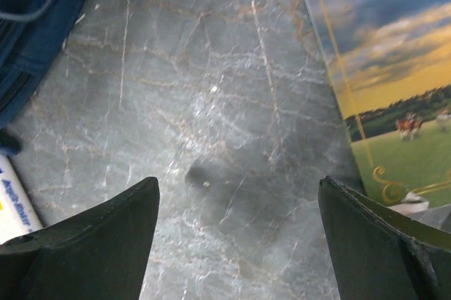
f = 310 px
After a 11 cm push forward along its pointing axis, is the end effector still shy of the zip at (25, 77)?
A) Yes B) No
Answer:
B) No
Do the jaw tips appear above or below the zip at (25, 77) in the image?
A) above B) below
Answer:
B) below
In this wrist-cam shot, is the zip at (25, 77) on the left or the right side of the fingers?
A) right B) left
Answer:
B) left
